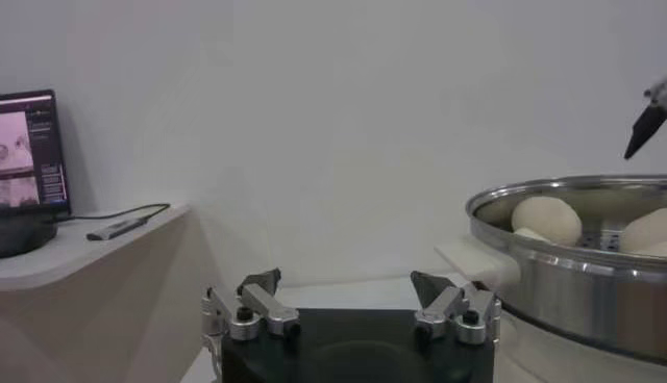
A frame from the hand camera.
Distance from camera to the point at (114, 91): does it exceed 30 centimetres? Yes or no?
yes
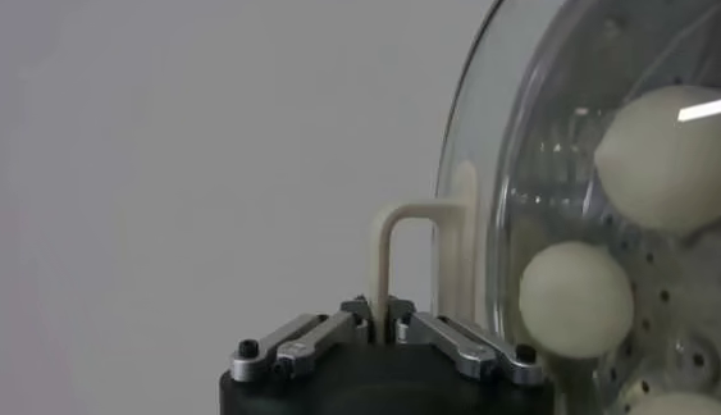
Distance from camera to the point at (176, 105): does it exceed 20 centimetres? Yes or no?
yes
